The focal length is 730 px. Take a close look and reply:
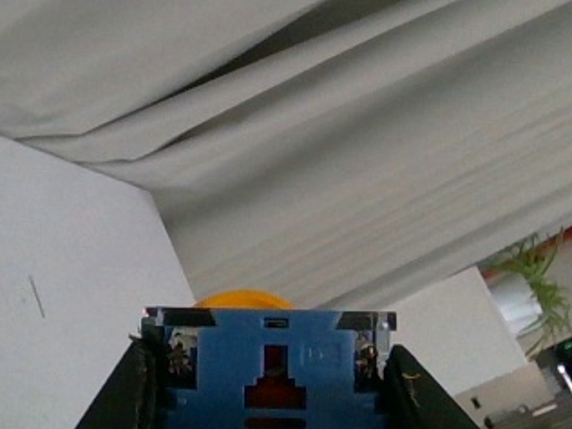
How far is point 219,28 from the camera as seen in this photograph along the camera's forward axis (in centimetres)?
59.0

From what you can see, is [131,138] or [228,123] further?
[228,123]

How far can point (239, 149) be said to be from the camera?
868 millimetres

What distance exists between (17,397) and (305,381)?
47.2 cm

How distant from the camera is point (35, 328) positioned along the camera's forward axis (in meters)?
0.568

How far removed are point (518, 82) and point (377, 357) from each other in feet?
2.889

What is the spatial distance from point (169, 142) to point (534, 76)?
17.73 inches

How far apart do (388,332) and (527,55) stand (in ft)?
2.863

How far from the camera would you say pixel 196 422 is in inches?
3.52

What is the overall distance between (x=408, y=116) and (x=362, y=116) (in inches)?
2.22

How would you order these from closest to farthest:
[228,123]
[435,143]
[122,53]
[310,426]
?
[310,426]
[122,53]
[228,123]
[435,143]

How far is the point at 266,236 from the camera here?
1.030 metres

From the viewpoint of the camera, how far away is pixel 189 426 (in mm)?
89

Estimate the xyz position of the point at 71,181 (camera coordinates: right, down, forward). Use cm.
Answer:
(-23.3, -3.5, 76.4)

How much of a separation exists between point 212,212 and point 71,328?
1.332 ft

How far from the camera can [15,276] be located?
22.59 inches

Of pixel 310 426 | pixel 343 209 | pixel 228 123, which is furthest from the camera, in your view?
pixel 343 209

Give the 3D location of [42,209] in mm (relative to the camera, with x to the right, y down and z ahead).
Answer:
(-234, -5, 672)

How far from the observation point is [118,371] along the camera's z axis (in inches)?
3.51

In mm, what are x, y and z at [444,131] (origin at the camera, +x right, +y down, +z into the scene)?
(200, -108, 955)

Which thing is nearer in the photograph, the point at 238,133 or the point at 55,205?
the point at 55,205

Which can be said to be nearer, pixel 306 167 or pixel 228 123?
pixel 228 123

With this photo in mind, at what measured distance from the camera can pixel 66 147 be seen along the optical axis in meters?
0.714
